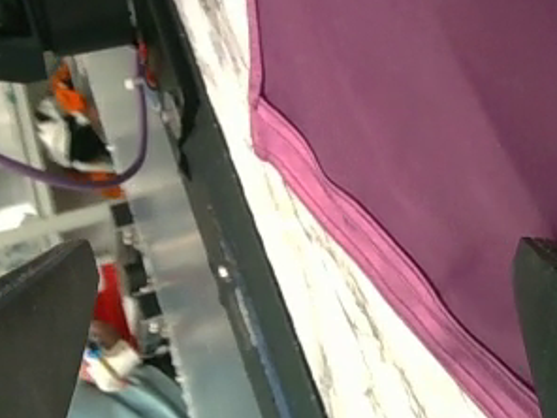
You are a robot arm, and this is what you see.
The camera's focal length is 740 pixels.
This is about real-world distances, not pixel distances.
Please determine how far apart the point at (34, 115) and the point at (228, 4) are. Answer in a sentence.
=> Between the point at (34, 115) and the point at (228, 4), the distance is 83.7 inches.
closer one? the point at (228, 4) / the point at (12, 341)
Answer in a sentence.
=> Comparing how far the point at (228, 4) and the point at (12, 341) are from the camera, the nearer is the point at (12, 341).
When you look at this picture and think about how far things are from the camera, which would you say is nearer, the point at (294, 85) or the point at (34, 115)? Answer in a sentence.
=> Comparing the point at (294, 85) with the point at (34, 115), the nearer to the camera is the point at (294, 85).
Looking at this photo, is the point at (15, 209) farther from the camera than the point at (298, 313)?
=> yes
Checking: how far is the point at (273, 162) from the point at (12, 341)? Answer in a sentence.
=> Measured point to point, the point at (273, 162) and the point at (12, 341) are 7.4 inches apart.
